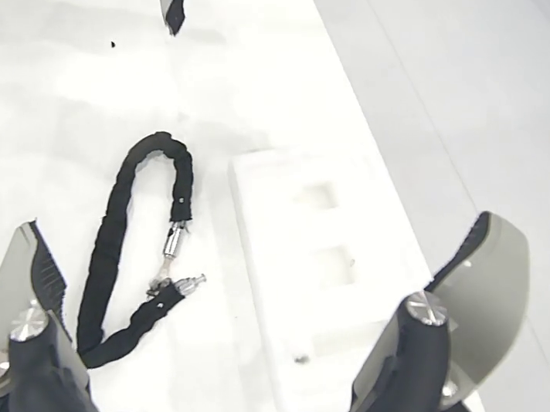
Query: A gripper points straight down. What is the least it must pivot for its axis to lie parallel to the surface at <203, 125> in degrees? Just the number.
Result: 90
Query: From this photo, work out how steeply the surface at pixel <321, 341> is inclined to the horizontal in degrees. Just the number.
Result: 3
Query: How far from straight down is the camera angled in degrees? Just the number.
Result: 23
